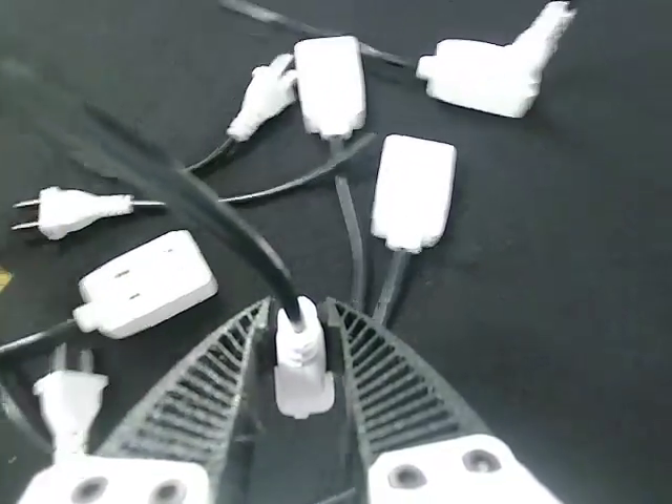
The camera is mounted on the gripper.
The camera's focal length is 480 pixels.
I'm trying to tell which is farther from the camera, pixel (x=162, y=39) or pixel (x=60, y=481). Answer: Of pixel (x=162, y=39) and pixel (x=60, y=481), the one sitting further away is pixel (x=162, y=39).
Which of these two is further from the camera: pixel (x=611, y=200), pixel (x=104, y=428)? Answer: Looking at pixel (x=611, y=200) and pixel (x=104, y=428), the one further back is pixel (x=611, y=200).
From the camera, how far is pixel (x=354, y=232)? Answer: Along the camera's viewing axis, pixel (x=354, y=232) is 0.228 m out.
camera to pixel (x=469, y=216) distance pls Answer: The distance between the lens and pixel (x=469, y=216) is 0.235 m.
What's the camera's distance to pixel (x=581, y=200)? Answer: The camera sees pixel (x=581, y=200) at a depth of 0.237 m.
